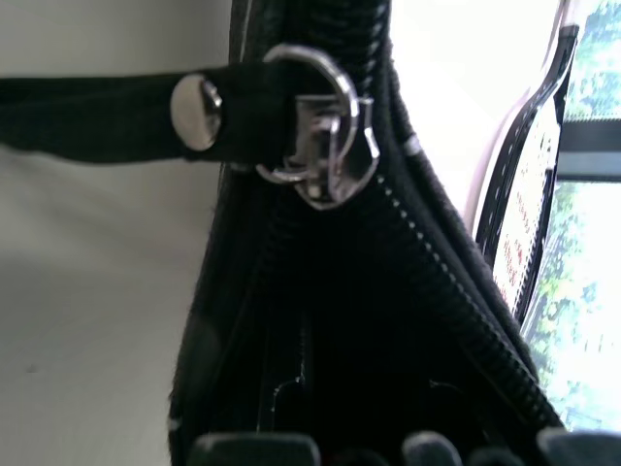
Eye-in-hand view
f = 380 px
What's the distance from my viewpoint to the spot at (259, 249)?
63 mm.
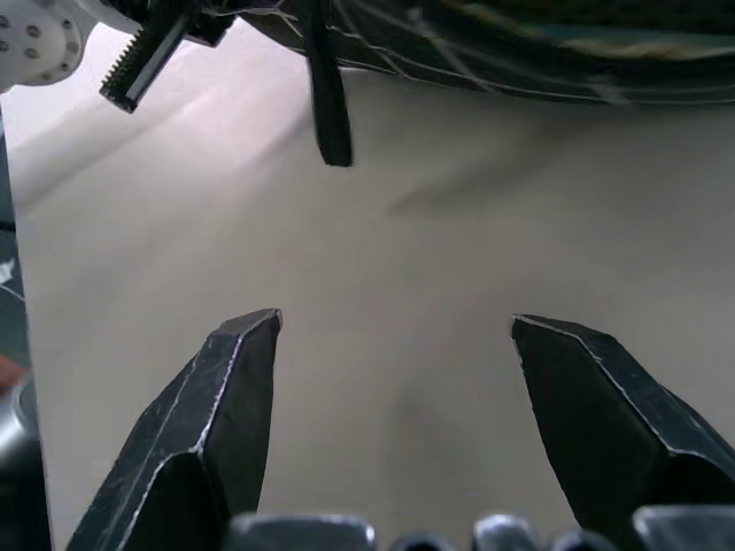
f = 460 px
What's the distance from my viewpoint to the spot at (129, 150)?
254 mm.
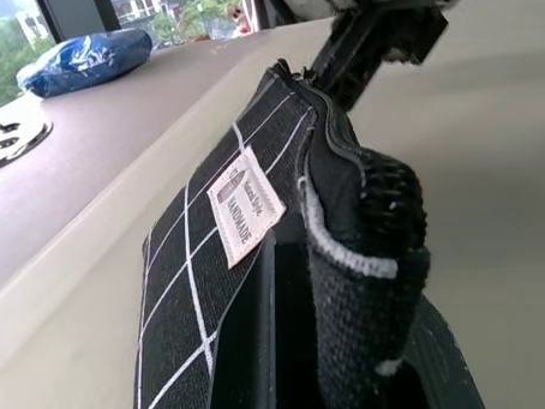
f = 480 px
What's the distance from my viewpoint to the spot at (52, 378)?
184 mm.
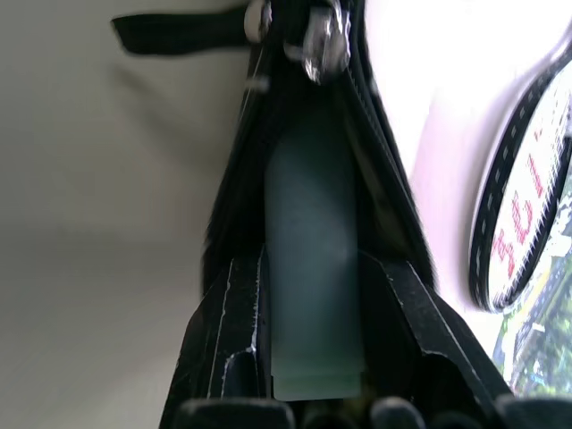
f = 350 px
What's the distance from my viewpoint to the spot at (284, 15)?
67 mm.
